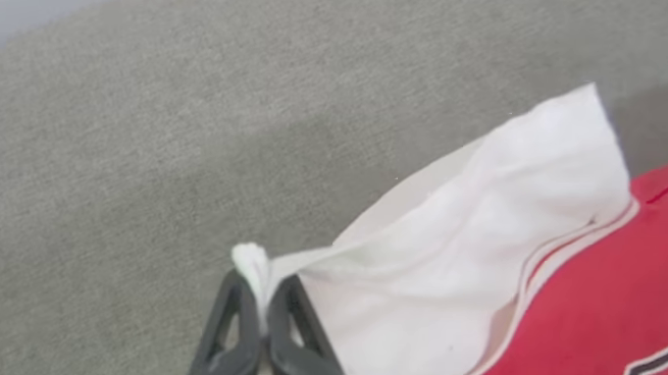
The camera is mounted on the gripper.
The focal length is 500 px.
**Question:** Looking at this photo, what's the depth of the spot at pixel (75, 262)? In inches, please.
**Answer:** 8.4 in.

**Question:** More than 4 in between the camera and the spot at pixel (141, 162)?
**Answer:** yes

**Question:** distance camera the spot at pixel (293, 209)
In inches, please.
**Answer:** 9.4 in.

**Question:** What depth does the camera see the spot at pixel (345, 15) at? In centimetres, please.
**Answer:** Depth: 29.0 cm.

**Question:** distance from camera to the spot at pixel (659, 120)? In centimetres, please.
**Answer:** It's 29.5 cm away.

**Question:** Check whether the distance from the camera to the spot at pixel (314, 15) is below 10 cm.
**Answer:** no

